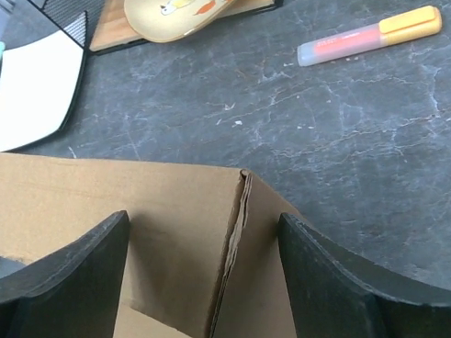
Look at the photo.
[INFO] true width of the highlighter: 0.020 meters
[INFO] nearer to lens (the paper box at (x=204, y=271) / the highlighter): the paper box
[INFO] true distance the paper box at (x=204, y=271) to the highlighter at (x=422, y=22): 0.285 meters
